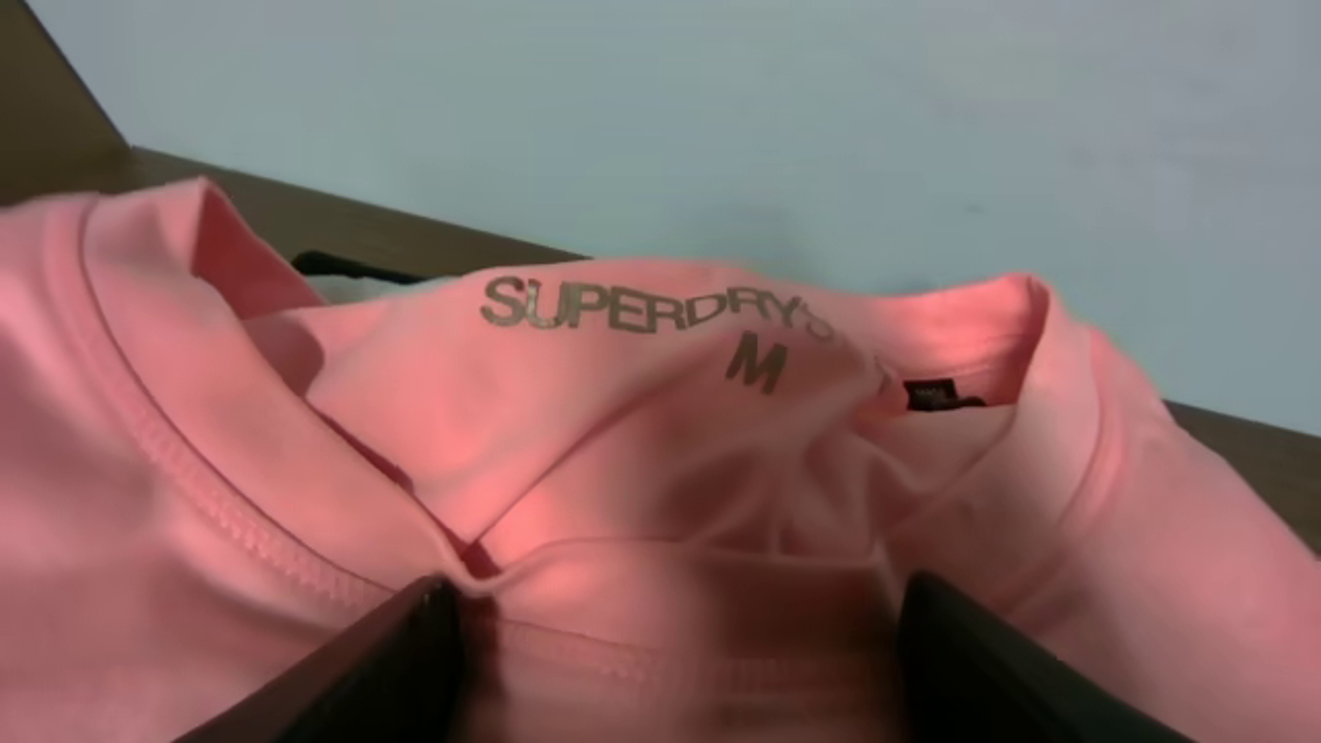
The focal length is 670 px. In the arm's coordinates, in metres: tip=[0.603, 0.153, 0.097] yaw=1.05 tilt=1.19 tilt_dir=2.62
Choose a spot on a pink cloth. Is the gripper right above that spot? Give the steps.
Pink cloth: at (195, 533)
Going straight down, the gripper lands at: (659, 610)
Offset right in the image ≈ -0.072 m
Offset up in the image ≈ 0.011 m
Image right, in the arm's axes = (cos(yaw), sin(yaw)) = (cos(1.05), sin(1.05)) = (0.498, 0.867)
Image up, in the arm's axes = (-sin(yaw), cos(yaw)) = (-0.867, 0.498)
Move = offset right × image right + offset up × image up = -0.072 × (0.498, 0.867) + 0.011 × (-0.867, 0.498) = (-0.045, -0.057) m
Goal = tip + move = (0.603, 0.153) + (-0.045, -0.057) = (0.558, 0.096) m
Distance to move = √((-0.045)² + (-0.057)²) = 0.073 m
Lined up (within 0.02 m)? 0.073 ≥ 0.02, so no
